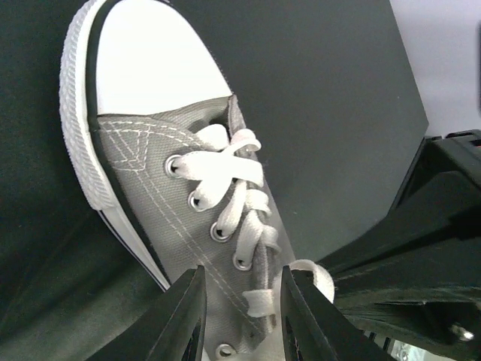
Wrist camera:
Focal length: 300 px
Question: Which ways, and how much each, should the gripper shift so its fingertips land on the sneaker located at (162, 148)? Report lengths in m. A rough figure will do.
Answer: 0.03 to the left, then 0.03 up, then 0.03 forward

